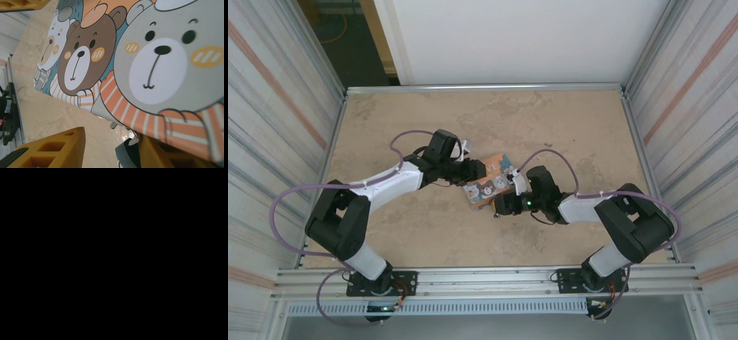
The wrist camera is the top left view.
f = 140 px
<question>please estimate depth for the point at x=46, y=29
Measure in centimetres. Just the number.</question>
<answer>35.3</answer>
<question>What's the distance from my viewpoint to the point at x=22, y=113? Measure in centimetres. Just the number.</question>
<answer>31.7</answer>
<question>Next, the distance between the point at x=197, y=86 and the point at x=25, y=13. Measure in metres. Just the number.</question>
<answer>0.680</answer>
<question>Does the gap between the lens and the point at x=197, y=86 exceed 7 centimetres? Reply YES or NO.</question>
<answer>NO.</answer>
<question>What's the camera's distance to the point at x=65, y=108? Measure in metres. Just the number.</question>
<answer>0.205</answer>
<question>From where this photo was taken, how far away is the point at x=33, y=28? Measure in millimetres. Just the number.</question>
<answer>441</answer>
